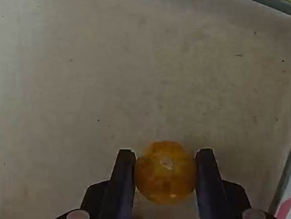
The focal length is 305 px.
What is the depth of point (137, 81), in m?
0.134
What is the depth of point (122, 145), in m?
0.133
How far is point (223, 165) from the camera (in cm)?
12.4
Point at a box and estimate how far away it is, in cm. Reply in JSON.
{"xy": [129, 75], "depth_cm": 13.5}
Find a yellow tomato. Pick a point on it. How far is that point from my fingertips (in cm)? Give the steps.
Where the fingertips would meet: pixel (166, 166), depth ≈ 12.9 cm
Yellow tomato: pixel (165, 178), depth ≈ 10.7 cm
Ahead = object depth - fingertip depth = 10.7 - 12.9 = -2.2 cm
Right of the fingertips ≈ 0.0 cm
Down from the fingertips ≈ -0.2 cm
Distance = √(ahead² + right² + down²) = √((-2.2)² + 0.0² + (-0.2)²) = 2.2 cm
